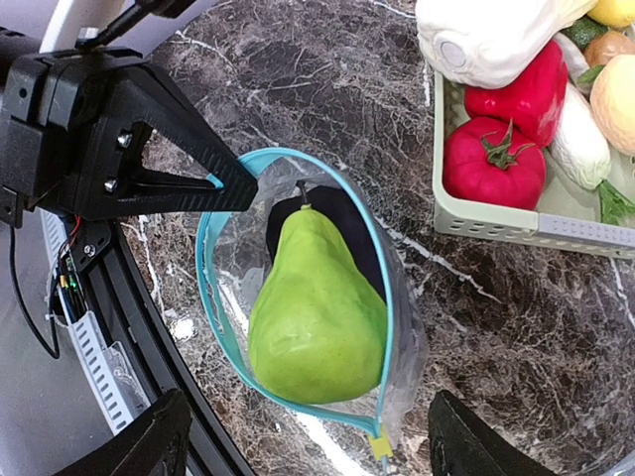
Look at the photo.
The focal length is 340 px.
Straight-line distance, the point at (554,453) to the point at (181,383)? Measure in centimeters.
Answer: 32.5 centimetres
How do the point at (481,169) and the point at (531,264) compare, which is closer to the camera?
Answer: The point at (481,169)
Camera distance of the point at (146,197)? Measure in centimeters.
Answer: 13.6 centimetres
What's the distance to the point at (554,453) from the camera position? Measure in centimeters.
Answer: 18.2 centimetres
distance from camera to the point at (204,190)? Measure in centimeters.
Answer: 14.7 centimetres
